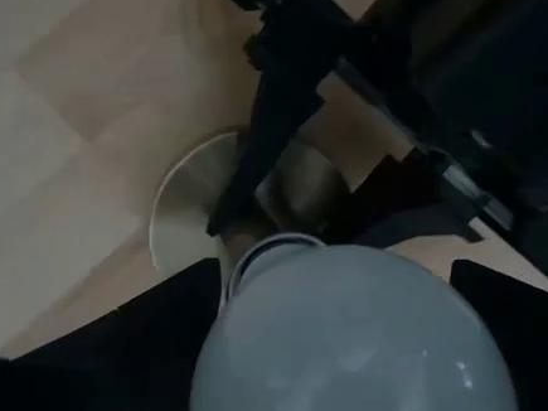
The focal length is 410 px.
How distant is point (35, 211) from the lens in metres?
0.20

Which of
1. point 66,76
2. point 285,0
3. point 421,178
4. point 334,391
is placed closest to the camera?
point 334,391

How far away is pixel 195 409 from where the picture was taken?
0.232 feet

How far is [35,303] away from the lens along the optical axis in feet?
0.68

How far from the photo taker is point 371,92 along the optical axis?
14.7 centimetres

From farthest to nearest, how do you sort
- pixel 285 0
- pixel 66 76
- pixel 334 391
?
pixel 66 76 → pixel 285 0 → pixel 334 391

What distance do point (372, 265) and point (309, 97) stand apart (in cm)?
7.7

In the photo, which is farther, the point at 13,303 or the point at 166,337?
the point at 13,303

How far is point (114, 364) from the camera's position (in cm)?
5.9

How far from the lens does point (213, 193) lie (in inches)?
8.07

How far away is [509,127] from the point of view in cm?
8.0

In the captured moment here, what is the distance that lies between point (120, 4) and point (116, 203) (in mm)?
91

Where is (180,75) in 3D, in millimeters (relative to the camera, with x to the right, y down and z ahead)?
(-44, -62, 195)

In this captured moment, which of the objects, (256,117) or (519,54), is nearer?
(519,54)

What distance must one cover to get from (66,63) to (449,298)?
187 millimetres

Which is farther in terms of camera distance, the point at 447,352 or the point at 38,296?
the point at 38,296

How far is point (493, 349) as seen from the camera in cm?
7.0

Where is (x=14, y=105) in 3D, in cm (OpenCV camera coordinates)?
(-11.5, -4.5, 18.7)

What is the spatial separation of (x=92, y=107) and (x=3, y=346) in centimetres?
12.7

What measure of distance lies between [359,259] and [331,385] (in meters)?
0.02

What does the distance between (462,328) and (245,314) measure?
0.04 m

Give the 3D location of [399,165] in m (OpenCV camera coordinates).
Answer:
(0.053, -0.016, 0.168)

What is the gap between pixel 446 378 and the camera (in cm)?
6.3
